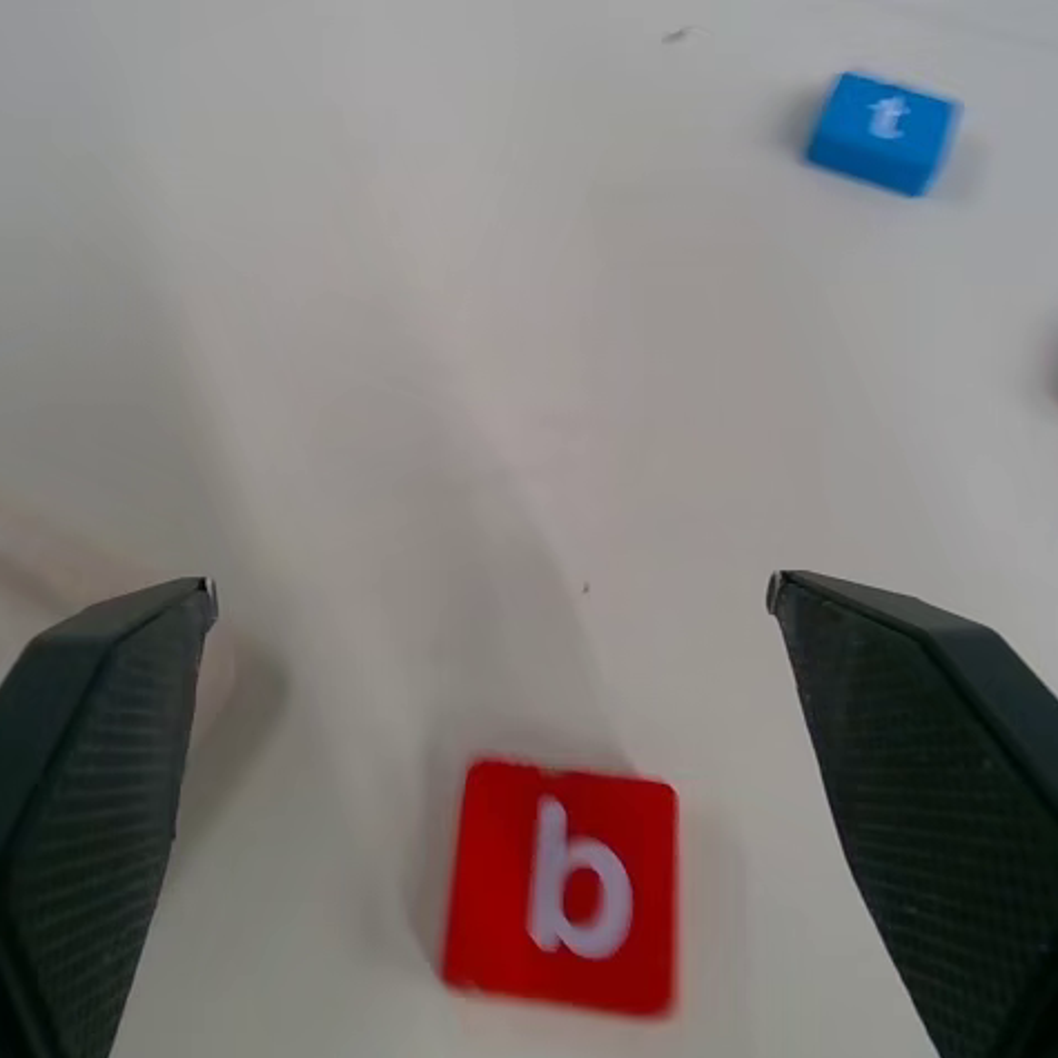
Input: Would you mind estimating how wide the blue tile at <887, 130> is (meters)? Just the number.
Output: 0.031
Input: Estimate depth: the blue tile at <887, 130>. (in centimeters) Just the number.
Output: 20.6
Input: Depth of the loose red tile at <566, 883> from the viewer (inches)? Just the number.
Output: 4.9
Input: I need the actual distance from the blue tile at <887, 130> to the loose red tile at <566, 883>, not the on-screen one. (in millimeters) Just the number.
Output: 187
